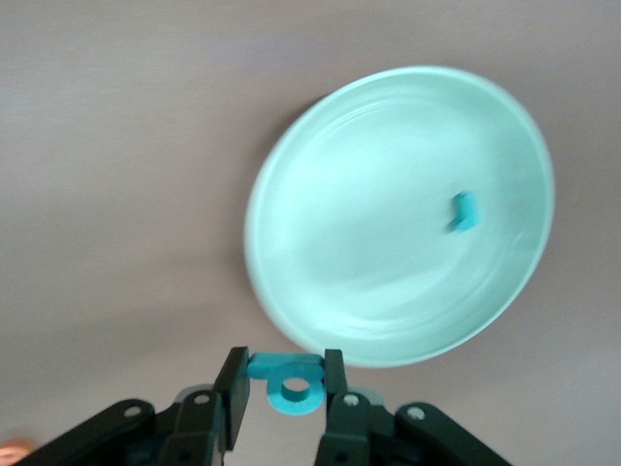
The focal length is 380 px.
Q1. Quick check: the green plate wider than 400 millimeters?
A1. No

